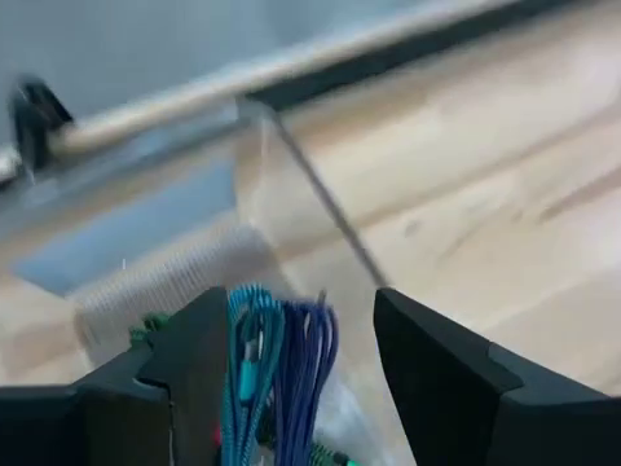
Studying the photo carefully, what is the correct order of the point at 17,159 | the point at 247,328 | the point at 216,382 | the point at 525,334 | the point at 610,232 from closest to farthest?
the point at 216,382 < the point at 247,328 < the point at 17,159 < the point at 525,334 < the point at 610,232

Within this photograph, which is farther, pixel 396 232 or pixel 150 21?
pixel 150 21

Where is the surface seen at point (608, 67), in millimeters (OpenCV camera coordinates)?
(228, -127, 340)

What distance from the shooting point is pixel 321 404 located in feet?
0.800

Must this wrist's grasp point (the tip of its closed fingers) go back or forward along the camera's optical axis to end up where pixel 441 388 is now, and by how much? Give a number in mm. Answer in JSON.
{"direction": "back", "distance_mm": 35}

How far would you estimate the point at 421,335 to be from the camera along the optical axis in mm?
82

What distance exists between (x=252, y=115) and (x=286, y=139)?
0.029 m

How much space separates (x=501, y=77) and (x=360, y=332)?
0.220m

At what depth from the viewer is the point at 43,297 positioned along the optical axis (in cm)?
23.8

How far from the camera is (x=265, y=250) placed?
0.264m

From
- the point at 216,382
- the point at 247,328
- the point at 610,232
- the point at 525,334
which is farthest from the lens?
the point at 610,232

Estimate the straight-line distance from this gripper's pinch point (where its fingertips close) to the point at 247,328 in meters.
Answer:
0.109

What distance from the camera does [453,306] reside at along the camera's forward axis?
271 mm

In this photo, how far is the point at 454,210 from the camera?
29.0cm

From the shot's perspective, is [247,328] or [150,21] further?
[150,21]

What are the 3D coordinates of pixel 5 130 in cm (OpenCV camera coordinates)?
(-20.7, -7.0, 26.7)

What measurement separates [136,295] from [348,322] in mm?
130

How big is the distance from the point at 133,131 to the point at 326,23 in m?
0.167

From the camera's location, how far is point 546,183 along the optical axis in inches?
12.01

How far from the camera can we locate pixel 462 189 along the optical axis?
0.295 m

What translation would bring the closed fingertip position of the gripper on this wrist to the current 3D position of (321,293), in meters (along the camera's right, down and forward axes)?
(0.006, 0.017, 0.152)

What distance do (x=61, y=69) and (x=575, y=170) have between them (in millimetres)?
372

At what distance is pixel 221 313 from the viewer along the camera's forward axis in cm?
9.0

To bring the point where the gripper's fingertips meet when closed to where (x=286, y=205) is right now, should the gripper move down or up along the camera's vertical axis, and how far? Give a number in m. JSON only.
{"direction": "up", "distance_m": 0.038}

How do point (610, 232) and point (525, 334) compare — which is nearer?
point (525, 334)

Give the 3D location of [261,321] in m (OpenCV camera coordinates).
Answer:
(-0.025, 0.045, 0.210)

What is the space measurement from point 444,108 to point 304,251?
149 mm
